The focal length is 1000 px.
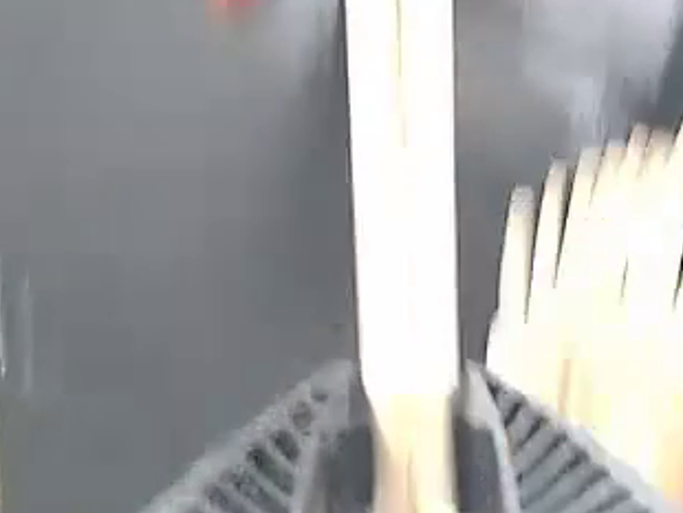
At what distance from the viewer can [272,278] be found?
434 millimetres

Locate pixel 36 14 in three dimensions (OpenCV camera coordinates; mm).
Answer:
(-159, -128, 553)

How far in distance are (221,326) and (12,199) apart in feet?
0.36

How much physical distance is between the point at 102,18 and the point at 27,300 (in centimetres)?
21.5

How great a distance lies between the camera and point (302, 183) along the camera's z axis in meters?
0.49

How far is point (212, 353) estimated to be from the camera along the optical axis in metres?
0.40

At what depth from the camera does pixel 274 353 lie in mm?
405

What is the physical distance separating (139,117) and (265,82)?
7.5 cm

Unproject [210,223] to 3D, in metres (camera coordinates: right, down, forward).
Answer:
(-0.057, -0.015, 0.454)

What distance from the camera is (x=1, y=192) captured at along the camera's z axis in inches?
17.57

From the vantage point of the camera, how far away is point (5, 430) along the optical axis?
36.3cm

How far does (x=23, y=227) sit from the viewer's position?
16.99 inches

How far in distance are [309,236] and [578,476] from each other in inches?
14.22

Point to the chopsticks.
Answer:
[397, 166]

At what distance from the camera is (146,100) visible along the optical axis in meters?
0.52
